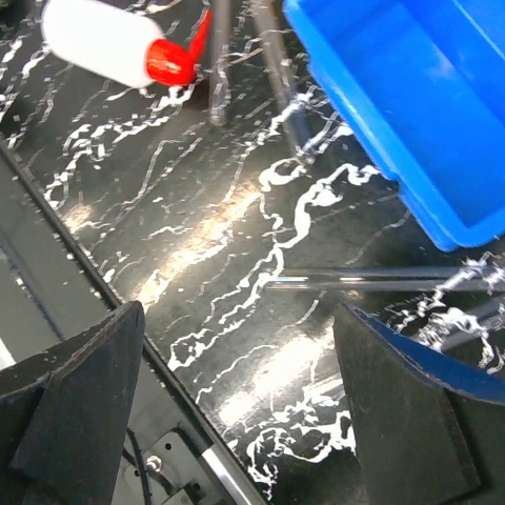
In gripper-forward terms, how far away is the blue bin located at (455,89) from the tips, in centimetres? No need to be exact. about 21 cm
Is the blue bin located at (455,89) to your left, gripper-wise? nope
